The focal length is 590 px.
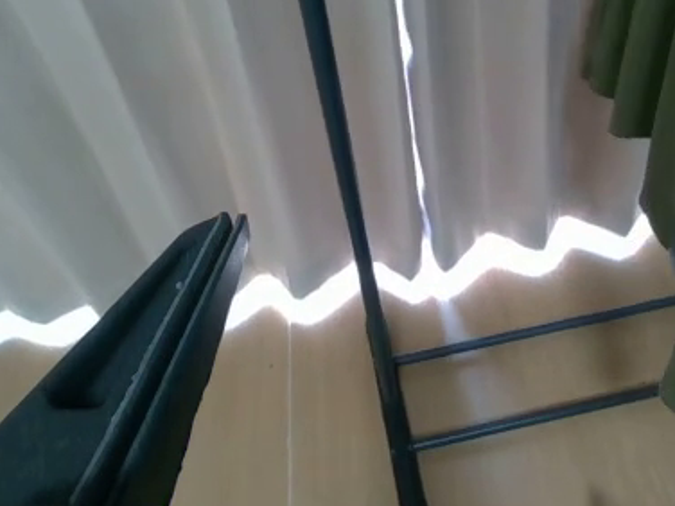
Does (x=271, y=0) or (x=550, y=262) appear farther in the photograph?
(x=550, y=262)

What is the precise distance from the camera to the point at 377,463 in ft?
2.894

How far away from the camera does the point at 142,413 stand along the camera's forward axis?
11.0 cm

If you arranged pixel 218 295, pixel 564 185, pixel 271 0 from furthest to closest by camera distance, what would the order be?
pixel 564 185 > pixel 271 0 > pixel 218 295

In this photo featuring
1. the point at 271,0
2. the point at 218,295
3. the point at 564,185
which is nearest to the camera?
the point at 218,295

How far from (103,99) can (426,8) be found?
1.524 feet

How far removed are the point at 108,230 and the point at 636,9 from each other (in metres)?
0.866

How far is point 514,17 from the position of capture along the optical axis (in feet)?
2.577

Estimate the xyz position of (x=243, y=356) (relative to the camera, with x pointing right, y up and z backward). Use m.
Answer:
(-0.163, -0.182, -1.078)

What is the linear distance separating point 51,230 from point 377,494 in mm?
661

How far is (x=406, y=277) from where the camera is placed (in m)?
1.098

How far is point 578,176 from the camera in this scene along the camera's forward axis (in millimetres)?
995

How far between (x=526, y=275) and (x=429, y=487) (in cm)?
43.7

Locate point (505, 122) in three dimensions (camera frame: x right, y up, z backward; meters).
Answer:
(0.267, 0.208, -0.910)

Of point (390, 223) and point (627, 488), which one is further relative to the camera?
point (390, 223)

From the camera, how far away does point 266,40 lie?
801 mm

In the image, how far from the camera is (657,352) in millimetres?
904

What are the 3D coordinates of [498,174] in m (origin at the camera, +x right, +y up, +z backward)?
(0.276, 0.136, -0.985)

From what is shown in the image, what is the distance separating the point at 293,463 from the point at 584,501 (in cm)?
42.8

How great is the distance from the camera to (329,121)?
0.563 m

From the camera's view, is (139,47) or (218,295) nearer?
(218,295)

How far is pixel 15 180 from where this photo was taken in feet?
3.081

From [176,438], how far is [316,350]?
93.9 centimetres
